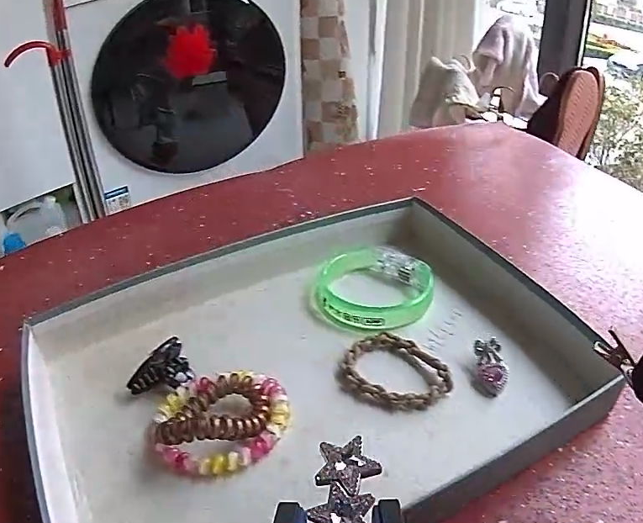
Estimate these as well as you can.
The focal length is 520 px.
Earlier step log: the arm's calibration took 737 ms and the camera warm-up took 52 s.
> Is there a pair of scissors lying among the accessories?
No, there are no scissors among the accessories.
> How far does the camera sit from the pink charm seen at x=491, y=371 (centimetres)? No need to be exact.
27cm.
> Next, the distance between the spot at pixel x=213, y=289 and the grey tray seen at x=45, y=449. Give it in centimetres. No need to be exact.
16cm.
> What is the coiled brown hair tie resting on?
A beaded pink and yellow bracelet
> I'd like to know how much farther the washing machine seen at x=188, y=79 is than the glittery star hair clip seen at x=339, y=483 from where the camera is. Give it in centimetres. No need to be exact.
108cm.
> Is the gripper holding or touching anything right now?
The glittery star piece is right at the gripper's jaws, but it isn't clear whether they are gripping it.
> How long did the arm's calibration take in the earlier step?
The arm's calibration took 737 ms.
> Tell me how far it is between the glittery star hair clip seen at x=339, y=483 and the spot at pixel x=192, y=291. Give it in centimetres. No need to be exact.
23cm.
